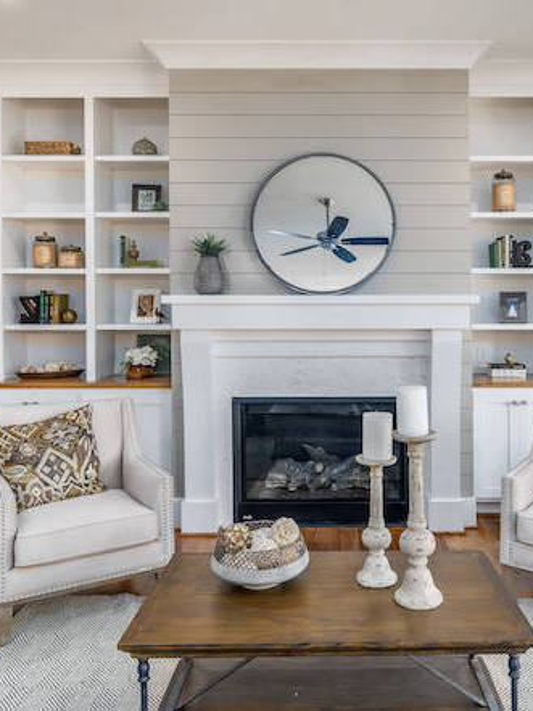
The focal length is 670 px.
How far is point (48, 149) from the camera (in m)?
4.379
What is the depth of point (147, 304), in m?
4.512
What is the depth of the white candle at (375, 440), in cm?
197.9
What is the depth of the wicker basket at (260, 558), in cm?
207.2
